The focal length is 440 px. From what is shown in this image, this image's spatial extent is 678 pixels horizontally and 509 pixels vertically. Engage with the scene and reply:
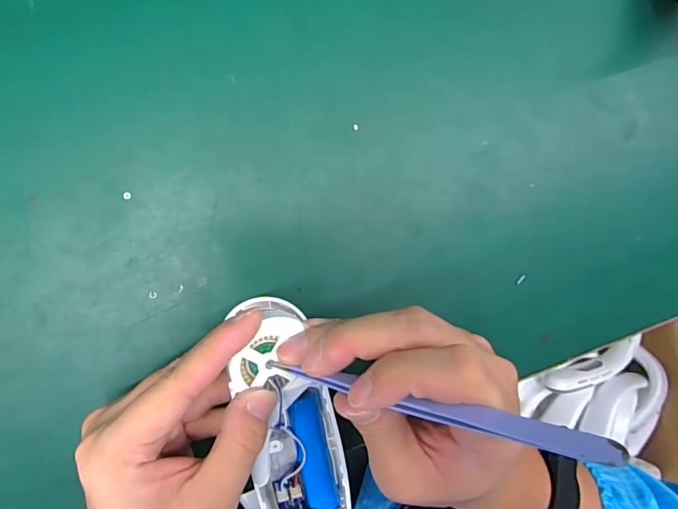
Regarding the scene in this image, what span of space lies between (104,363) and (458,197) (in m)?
0.228

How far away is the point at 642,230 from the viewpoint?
0.316 metres

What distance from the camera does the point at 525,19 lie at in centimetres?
29.1

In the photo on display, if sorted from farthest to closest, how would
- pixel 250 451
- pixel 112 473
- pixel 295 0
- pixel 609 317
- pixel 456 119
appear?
pixel 609 317, pixel 456 119, pixel 295 0, pixel 250 451, pixel 112 473

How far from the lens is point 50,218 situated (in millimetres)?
224

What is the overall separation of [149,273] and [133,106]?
0.092 meters

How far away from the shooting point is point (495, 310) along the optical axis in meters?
0.290

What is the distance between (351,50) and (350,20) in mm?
17

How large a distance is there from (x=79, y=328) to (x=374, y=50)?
23.2 cm

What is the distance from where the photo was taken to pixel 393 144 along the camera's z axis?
10.72 inches

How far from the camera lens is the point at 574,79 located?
1.001ft

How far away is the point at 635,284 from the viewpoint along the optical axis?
320 mm

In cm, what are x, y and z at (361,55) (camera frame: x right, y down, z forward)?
(1.1, -11.6, 26.7)

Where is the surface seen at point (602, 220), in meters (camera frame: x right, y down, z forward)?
(0.164, -0.021, 0.310)

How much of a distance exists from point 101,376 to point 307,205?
5.94 inches

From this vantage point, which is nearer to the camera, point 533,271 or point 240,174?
point 240,174

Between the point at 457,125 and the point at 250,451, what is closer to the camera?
the point at 250,451

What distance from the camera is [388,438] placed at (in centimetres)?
18.7

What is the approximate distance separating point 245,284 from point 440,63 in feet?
0.574

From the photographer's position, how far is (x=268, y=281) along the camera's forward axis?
10.03 inches

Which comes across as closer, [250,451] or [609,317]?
[250,451]

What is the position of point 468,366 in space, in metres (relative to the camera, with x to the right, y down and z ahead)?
(0.043, 0.039, 0.160)

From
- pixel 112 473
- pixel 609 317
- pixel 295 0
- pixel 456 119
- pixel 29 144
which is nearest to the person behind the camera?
pixel 112 473
